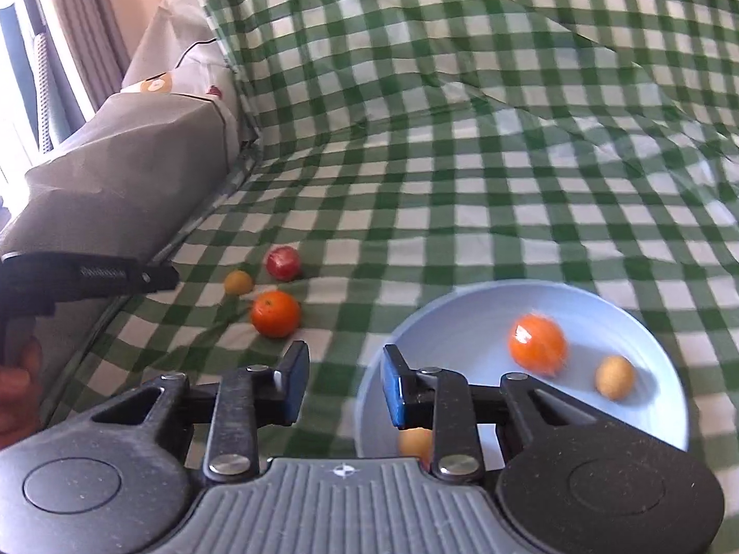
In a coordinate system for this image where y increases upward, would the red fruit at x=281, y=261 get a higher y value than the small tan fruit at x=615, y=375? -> Yes
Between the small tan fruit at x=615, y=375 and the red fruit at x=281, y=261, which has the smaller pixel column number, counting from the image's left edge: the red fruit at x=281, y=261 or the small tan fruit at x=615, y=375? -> The red fruit
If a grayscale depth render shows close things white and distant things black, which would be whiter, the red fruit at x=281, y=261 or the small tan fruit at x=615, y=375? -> The small tan fruit
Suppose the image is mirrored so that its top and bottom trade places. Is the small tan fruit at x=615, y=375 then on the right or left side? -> Right
